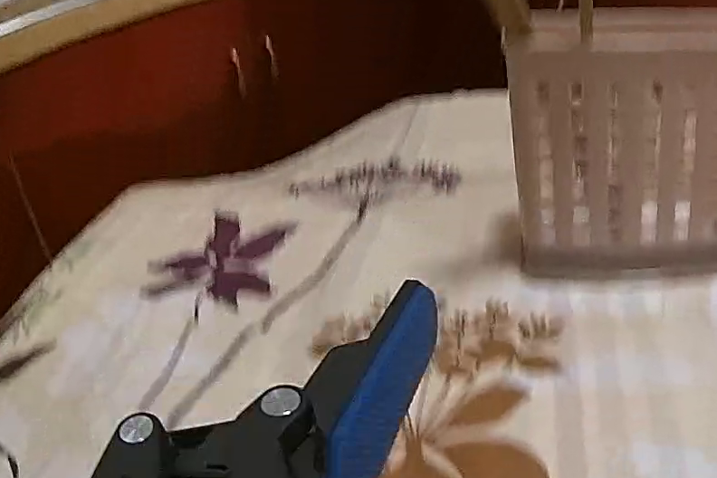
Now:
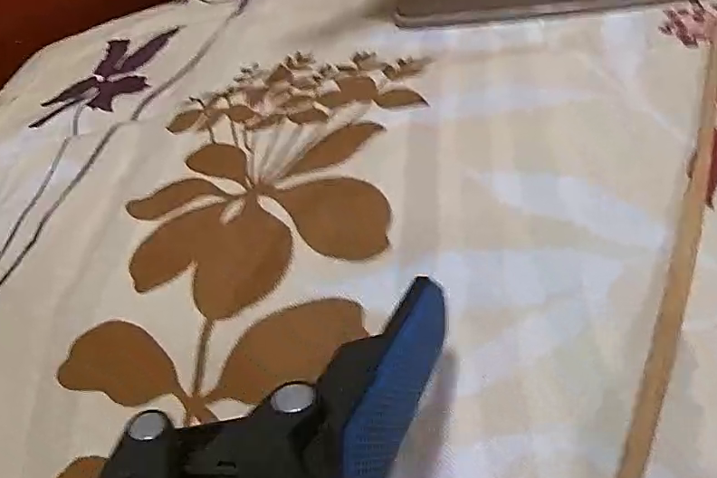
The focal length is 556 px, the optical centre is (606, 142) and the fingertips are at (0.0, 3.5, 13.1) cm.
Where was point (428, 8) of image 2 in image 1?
[554, 266]
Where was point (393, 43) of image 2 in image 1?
[523, 297]
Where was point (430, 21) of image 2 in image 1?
[555, 274]
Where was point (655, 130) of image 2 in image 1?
out of view
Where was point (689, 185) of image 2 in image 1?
out of view
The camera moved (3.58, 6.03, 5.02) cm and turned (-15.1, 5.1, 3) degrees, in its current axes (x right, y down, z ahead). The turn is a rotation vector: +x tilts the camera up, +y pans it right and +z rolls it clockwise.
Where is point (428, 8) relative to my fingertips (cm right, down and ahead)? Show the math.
Match in image 1: (554, 266)
Lens distortion: too large to triangulate
Depth ≈ 27.7 cm
Right of the camera ≈ -9.4 cm
Down from the camera ≈ -7.1 cm
From the fingertips = (right, down, depth) - fingertips = (-9.4, -7.1, 27.7) - (0.0, 3.5, 13.1) = (-9.4, -10.6, 14.6) cm
Is that point where the fingertips would close? no
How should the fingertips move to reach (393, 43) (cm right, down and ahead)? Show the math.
Match in image 1: (523, 297)
Lens distortion: too large to triangulate
Depth ≈ 26.7 cm
Right of the camera ≈ -10.9 cm
Down from the camera ≈ -5.1 cm
From the fingertips = (right, down, depth) - fingertips = (-10.9, -5.1, 26.7) - (0.0, 3.5, 13.1) = (-10.9, -8.6, 13.6) cm
Is that point where the fingertips would close? no
